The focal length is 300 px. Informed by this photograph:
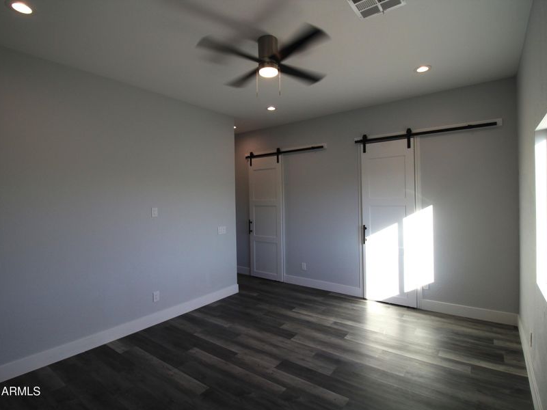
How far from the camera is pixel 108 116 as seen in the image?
323cm

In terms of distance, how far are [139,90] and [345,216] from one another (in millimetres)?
3249

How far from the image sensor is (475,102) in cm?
349

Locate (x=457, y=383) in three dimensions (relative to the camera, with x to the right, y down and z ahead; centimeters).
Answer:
(145, 141, 231)

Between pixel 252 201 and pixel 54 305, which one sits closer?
pixel 54 305

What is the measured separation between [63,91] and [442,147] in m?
4.25

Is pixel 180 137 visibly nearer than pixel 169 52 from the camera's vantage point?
No

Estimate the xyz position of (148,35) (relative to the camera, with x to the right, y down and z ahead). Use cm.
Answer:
(-100, -136, 239)

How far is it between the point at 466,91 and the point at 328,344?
336cm

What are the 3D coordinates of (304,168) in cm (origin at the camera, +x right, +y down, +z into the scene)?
(53, -62, 499)

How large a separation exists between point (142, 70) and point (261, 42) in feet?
4.59

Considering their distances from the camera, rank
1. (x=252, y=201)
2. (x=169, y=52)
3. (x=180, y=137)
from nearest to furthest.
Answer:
1. (x=169, y=52)
2. (x=180, y=137)
3. (x=252, y=201)

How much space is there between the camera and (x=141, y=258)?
138 inches

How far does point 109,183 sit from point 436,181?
3884 millimetres

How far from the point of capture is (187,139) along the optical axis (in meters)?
4.04

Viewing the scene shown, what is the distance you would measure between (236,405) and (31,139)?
2.83 m

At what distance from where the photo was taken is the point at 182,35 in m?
2.40

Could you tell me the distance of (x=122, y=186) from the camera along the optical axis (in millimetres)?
3338

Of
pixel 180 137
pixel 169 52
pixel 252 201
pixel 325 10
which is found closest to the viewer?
pixel 325 10

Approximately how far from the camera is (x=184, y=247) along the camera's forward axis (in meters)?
3.98

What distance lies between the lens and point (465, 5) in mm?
2028

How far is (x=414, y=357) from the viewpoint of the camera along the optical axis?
2710mm

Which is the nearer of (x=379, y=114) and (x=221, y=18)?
(x=221, y=18)
